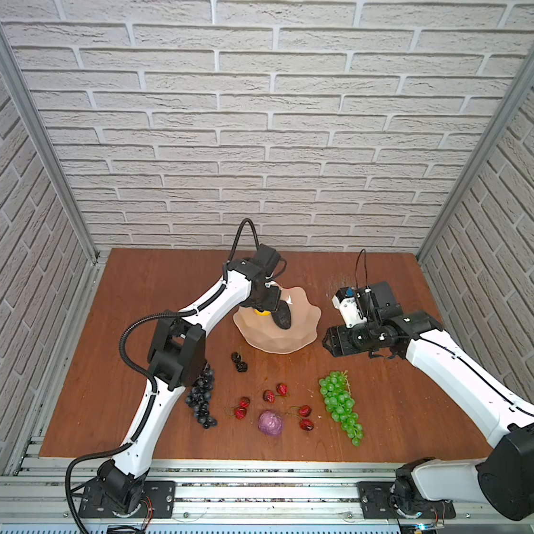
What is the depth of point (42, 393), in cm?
95.1
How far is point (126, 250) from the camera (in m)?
1.264
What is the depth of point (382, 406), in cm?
89.5
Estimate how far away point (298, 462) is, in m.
0.810
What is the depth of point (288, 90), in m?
0.860
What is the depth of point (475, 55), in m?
0.806
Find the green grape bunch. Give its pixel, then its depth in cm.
(336, 387), 88.4 cm
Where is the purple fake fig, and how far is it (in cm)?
(270, 423), 81.9 cm
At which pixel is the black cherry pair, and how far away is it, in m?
(240, 367), 0.941 m
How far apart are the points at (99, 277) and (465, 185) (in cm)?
119.6
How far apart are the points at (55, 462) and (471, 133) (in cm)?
136.8
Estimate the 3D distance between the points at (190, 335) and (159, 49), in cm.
66.0
